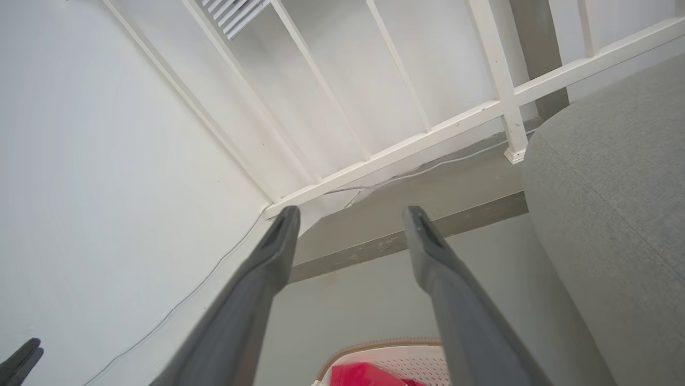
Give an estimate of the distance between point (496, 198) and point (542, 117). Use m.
0.397
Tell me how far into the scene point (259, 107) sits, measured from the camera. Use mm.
742
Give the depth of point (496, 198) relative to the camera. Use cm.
63.1
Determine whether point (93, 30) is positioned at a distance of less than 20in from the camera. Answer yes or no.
no
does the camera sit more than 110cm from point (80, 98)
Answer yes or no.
no
